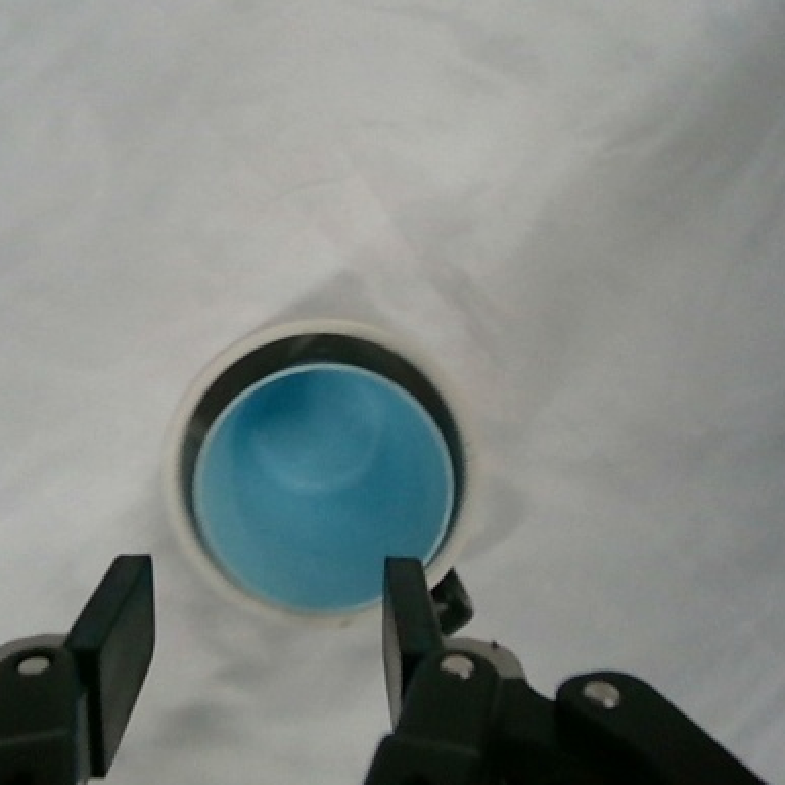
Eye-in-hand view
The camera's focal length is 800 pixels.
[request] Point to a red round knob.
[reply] I don't see a red round knob.
[request] At which pixel can you see a blue cup, and how far away, in inches?
[reply] (326, 491), 11.6 inches
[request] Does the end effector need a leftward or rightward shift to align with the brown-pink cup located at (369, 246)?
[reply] I don't see the brown-pink cup anywhere in the frame.
